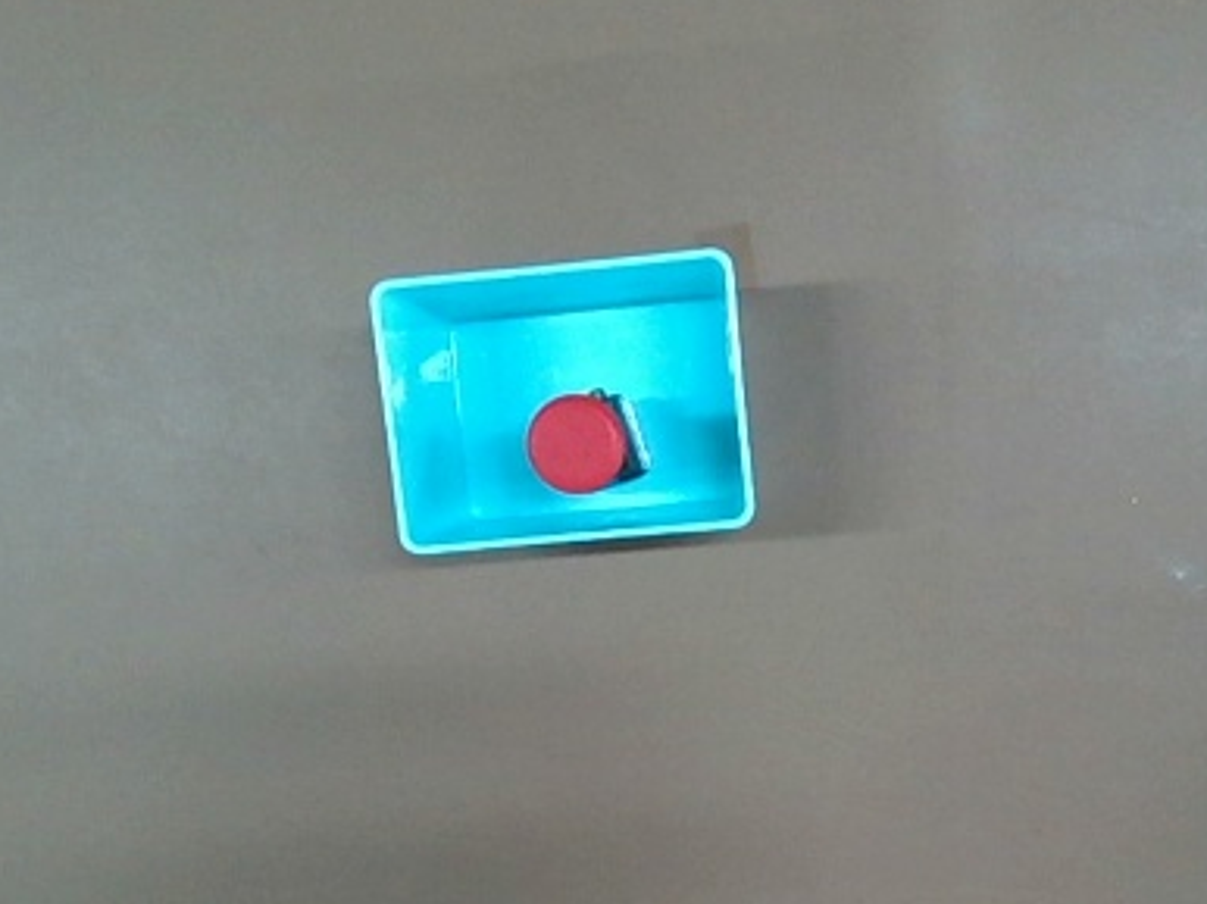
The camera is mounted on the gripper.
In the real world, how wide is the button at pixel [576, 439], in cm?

roughly 4.3cm

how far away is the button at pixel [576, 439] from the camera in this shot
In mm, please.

It's about 474mm away.

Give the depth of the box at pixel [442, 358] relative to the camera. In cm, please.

The box at pixel [442, 358] sits about 53.3cm away.

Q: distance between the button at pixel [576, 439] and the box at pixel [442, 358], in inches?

Roughly 4.0in.

